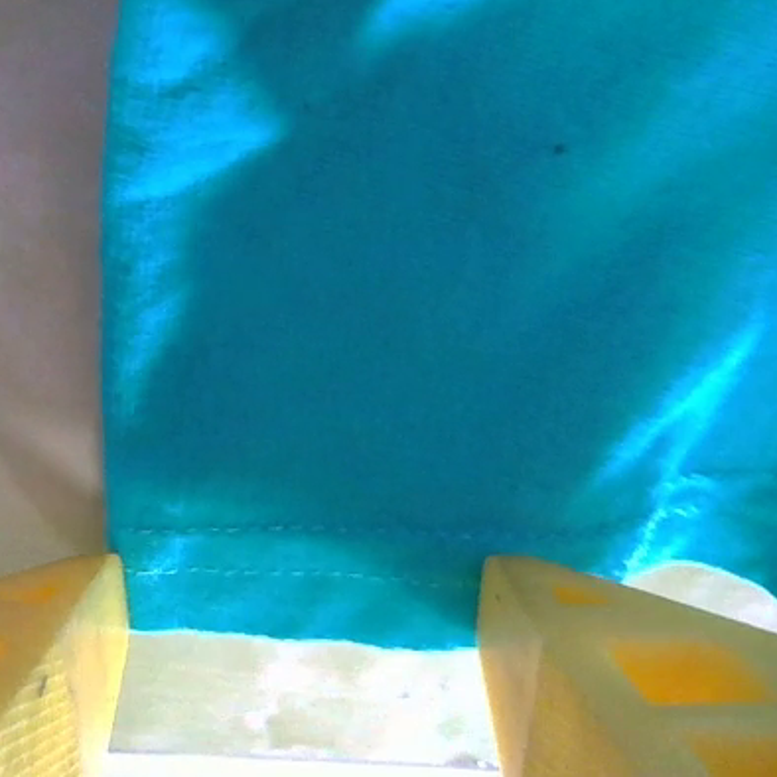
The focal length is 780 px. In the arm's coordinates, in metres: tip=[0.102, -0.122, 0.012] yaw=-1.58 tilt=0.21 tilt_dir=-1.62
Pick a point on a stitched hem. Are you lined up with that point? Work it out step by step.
Stitched hem: pixel (312, 551)
Going straight down, the gripper lands at: (300, 545)
Error right in the image ≈ 0.001 m
Error up in the image ≈ 0.002 m
Image right, in the arm's axes = (cos(yaw), sin(yaw)) = (cos(-1.58), sin(-1.58)) = (-0.009, -1.000)
Image up, in the arm's axes = (-sin(yaw), cos(yaw)) = (1.000, -0.009)
Move = error right · image right + error up · image up = 0.001 · (-0.009, -1.000) + 0.002 · (1.000, -0.009) = (0.002, -0.001) m
Target = tip + move = (0.102, -0.122) + (0.002, -0.001) = (0.104, -0.123) m
Distance to move = √(0.002² + (-0.001)²) = 0.002 m
Lined up (within 0.02 m)? 0.002 < 0.02, so yes
